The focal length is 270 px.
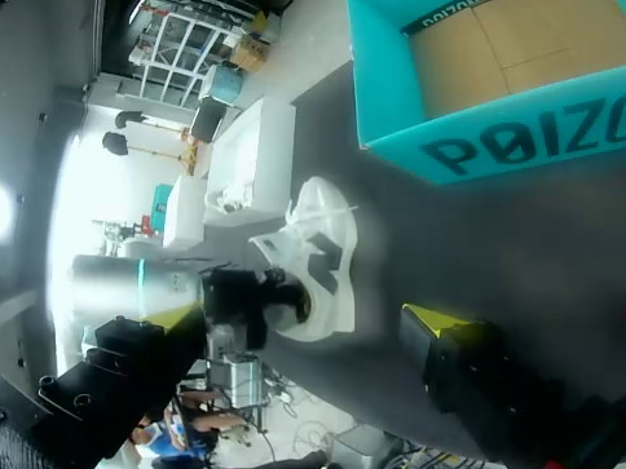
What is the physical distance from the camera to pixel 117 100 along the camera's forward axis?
3.52 m

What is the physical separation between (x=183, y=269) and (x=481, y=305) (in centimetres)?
37.6

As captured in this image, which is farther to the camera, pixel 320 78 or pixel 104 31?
pixel 104 31

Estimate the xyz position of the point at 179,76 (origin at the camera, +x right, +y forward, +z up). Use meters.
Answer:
(-2.356, 3.779, 2.716)

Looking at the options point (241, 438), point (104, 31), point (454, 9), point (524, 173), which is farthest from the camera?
point (104, 31)

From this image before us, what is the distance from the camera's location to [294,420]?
1.72 meters

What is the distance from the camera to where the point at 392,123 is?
0.29 m

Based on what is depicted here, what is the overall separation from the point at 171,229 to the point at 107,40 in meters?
4.91

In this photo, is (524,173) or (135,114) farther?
(135,114)

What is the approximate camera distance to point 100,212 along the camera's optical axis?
132.95 inches

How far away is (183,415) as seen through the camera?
1.65 metres

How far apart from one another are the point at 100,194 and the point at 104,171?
0.40 meters

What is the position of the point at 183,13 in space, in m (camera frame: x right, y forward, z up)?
(-1.464, 2.044, 2.442)

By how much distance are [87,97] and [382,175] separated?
5470 mm

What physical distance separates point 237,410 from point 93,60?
5.43 meters

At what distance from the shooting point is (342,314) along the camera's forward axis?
1.450ft

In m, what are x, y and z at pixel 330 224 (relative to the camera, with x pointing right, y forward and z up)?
(0.028, 0.444, 0.017)

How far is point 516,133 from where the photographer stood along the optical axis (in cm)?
17.4

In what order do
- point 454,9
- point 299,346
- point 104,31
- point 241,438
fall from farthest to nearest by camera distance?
point 104,31 > point 241,438 > point 299,346 > point 454,9

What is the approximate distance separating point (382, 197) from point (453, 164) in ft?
0.55

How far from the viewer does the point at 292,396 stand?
5.826 ft

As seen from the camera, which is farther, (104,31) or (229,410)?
(104,31)

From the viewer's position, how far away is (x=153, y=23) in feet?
9.05
